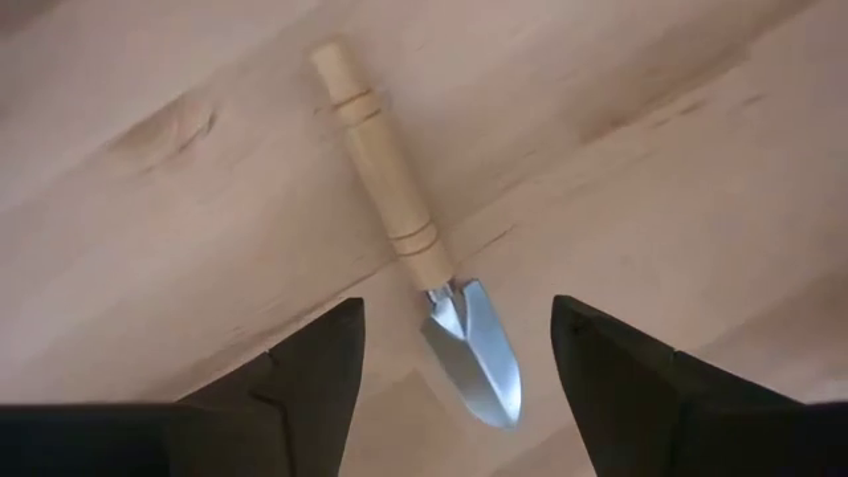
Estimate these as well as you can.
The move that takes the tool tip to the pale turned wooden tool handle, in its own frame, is 2.6 cm left, 3.4 cm up and 5.5 cm forward.
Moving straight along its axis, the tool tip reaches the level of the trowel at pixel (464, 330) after 5.8 cm.
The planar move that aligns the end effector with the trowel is 0.8 cm right and 4.2 cm down.
